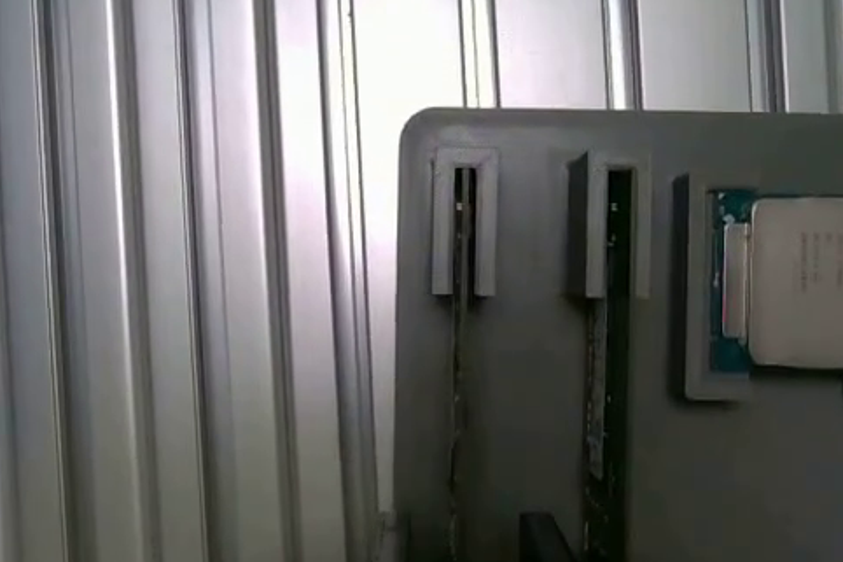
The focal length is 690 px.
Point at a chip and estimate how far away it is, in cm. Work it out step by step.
Position in the image: (821, 279)
Endpoints: (815, 368), (819, 196)
Size in the image = √((819 − 815)² + (368 − 196)²) = 172 px
True size ≈ 4.2 cm
Distance = focal length × true size / size in the image = 690 × 4.2 / 172 = 16.8 cm
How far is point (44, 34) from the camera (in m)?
0.20
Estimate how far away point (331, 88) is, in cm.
19.5
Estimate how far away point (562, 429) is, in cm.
18.3
